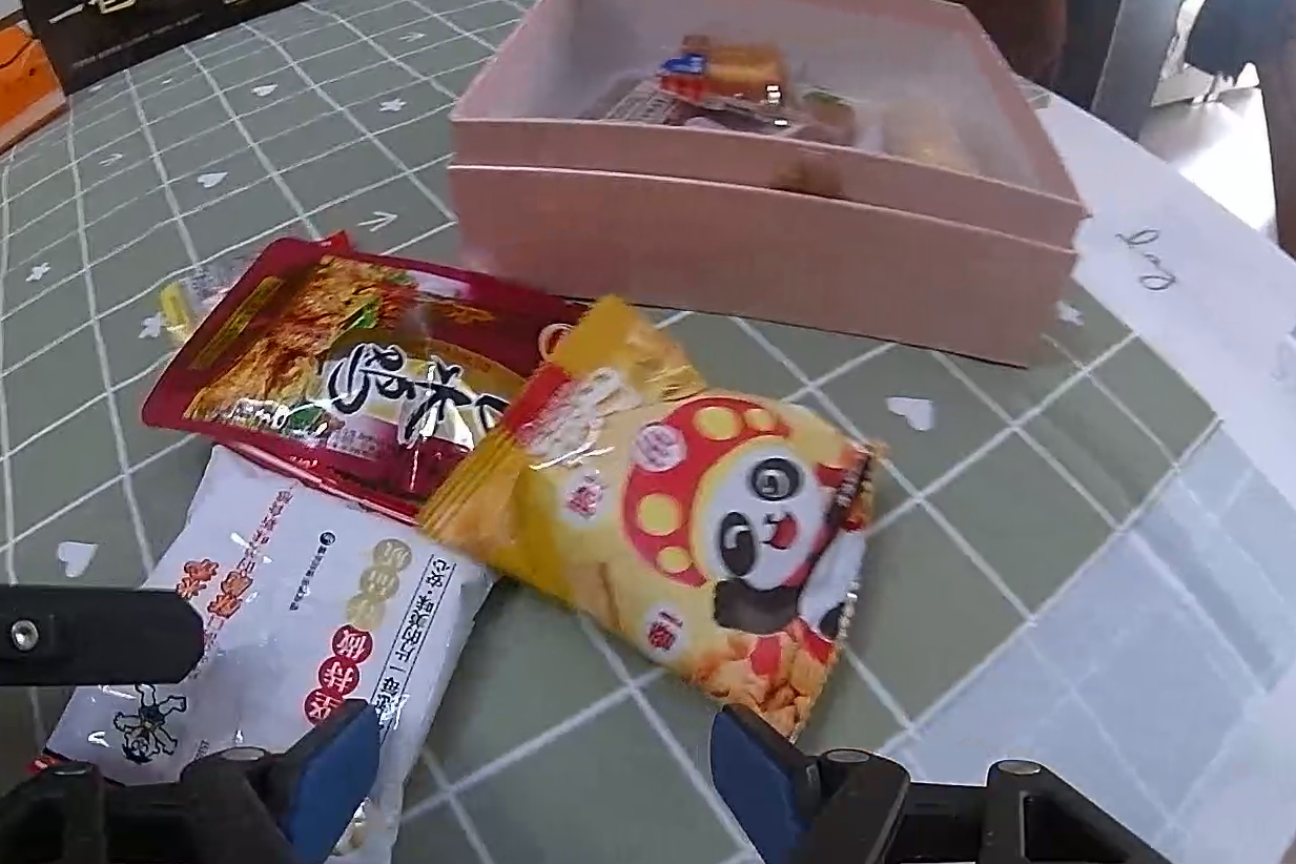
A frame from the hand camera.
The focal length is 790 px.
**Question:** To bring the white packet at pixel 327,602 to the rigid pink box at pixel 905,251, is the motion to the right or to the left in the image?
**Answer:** right

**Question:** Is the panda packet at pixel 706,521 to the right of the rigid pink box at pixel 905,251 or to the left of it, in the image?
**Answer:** left

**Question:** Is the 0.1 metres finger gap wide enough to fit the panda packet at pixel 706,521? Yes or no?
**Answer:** yes

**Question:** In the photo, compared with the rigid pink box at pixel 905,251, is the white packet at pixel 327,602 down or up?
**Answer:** down

